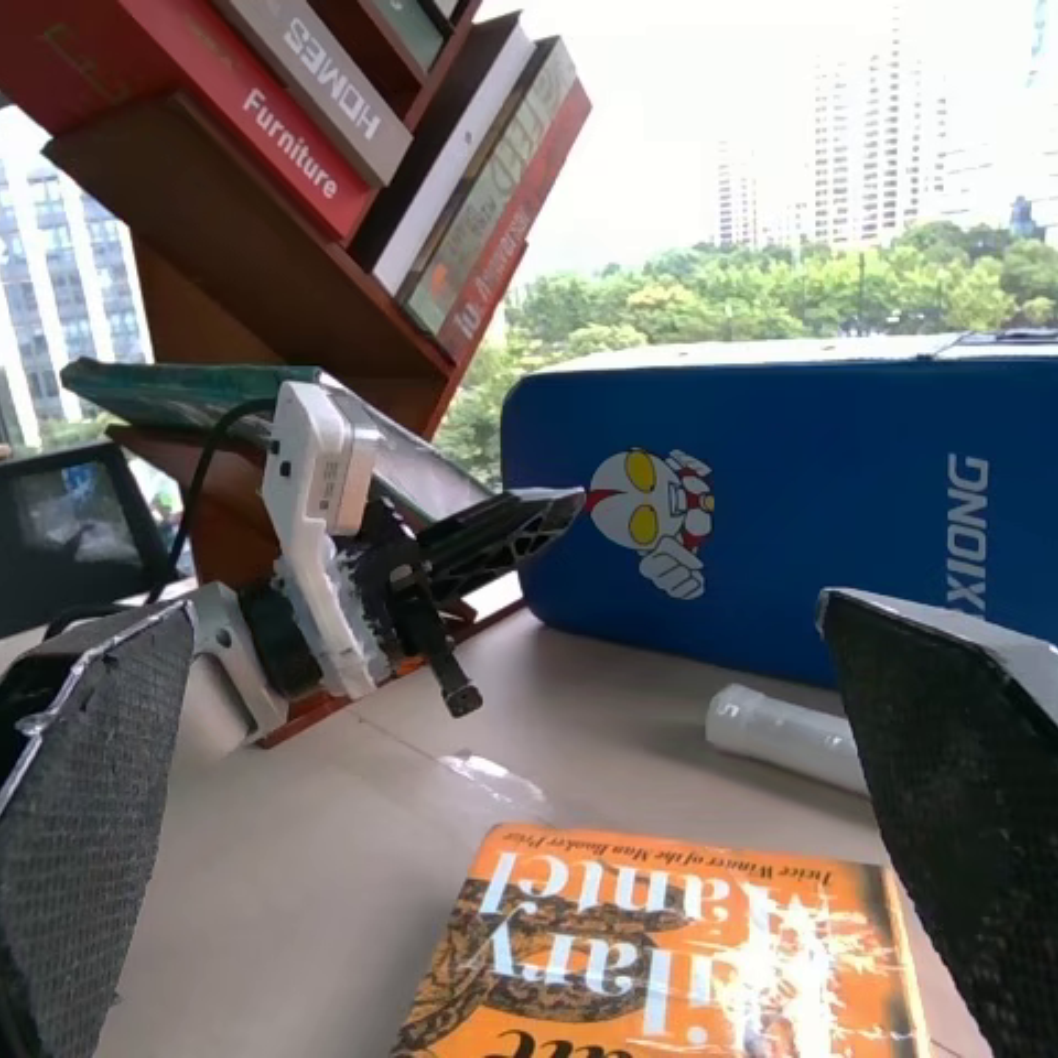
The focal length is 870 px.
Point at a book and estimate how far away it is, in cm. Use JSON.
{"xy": [605, 946], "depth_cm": 25.7}
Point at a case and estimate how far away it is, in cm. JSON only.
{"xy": [953, 472], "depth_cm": 34.8}
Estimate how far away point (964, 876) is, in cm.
7.4
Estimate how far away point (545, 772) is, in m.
0.386
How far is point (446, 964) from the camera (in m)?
0.260
